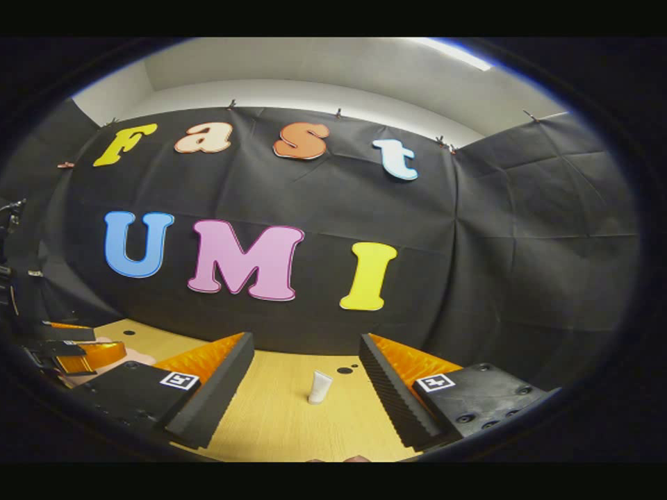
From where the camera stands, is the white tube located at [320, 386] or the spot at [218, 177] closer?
white tube located at [320, 386]

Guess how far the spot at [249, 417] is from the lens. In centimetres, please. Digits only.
32

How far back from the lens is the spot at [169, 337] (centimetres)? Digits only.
59

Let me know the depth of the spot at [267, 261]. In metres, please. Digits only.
0.67

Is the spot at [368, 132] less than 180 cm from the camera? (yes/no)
yes

